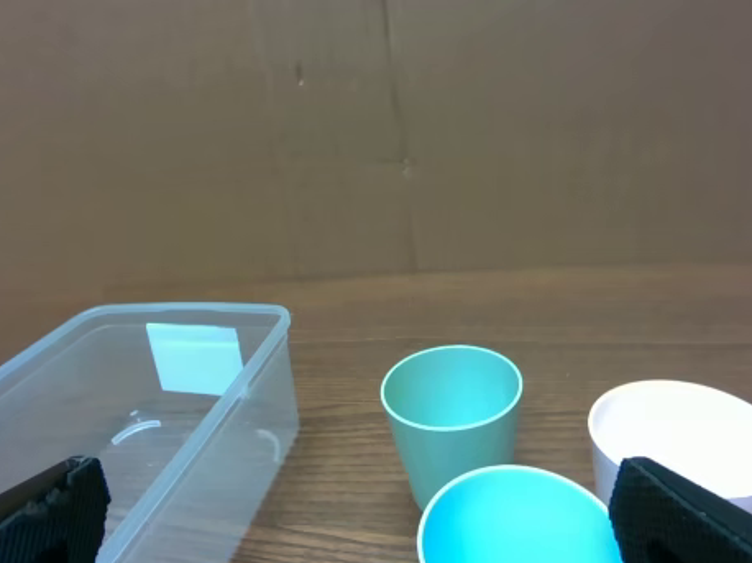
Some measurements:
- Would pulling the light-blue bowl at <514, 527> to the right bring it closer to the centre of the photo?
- No
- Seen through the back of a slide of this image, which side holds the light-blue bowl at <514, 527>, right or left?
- Left
